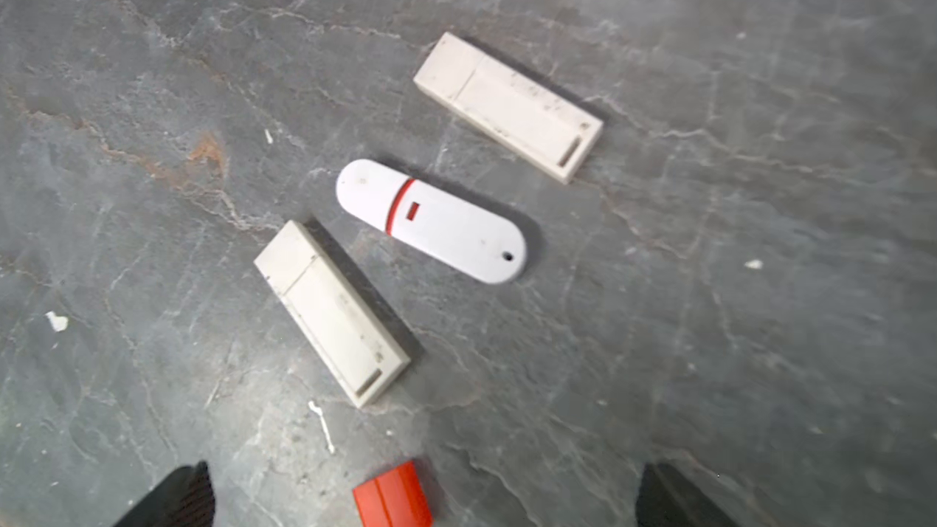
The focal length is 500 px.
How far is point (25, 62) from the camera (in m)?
0.226
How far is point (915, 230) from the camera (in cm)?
11.4
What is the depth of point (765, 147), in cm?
12.7
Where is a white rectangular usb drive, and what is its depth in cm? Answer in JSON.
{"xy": [339, 324], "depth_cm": 14.3}
